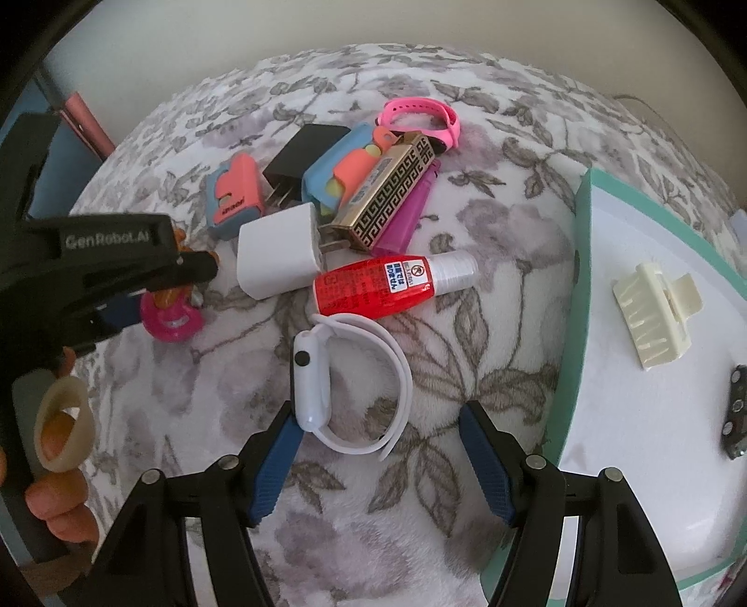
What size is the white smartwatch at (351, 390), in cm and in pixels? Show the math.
True size ≈ 6.2 cm
Endpoints: (350, 454), (354, 314)
Size in pixels = √((354 − 350)² + (454 − 314)²) = 140 px
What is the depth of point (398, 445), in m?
0.12
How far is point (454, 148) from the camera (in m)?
0.17
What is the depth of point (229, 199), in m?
0.16
